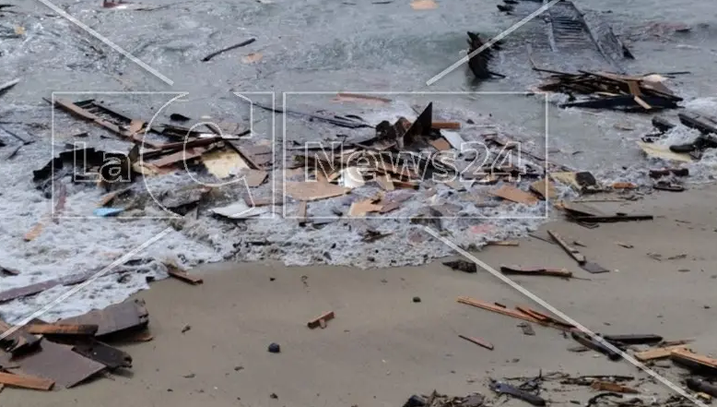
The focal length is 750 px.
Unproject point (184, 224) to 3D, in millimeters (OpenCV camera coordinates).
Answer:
(-1467, 178, 6292)

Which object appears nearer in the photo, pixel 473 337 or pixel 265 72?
pixel 473 337

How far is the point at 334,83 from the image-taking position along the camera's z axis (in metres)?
9.99

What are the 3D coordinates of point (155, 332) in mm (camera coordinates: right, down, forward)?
(-1342, 849, 4948)

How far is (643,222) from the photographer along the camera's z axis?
22.0 ft

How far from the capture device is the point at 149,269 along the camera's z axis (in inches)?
222

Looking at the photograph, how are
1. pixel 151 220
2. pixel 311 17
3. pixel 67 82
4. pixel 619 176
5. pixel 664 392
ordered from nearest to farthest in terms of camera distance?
pixel 664 392 → pixel 151 220 → pixel 619 176 → pixel 67 82 → pixel 311 17

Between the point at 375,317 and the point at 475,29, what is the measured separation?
8.02 m

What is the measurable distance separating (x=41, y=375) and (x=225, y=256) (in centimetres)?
184

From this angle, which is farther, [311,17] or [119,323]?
[311,17]

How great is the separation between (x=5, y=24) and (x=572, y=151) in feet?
28.1

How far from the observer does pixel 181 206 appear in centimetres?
652

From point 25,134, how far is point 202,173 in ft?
7.28

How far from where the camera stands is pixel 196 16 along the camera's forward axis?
1232cm

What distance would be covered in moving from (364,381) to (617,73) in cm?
717

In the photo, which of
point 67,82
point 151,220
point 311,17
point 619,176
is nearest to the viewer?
point 151,220

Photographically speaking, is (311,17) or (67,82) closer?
(67,82)

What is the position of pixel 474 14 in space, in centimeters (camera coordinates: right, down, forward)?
(198, -326, 1302)

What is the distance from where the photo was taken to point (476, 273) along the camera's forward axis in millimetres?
5829

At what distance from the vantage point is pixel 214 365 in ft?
15.3

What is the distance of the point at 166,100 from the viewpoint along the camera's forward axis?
29.8 ft

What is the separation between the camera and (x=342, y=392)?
443cm

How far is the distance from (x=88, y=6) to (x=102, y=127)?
210 inches
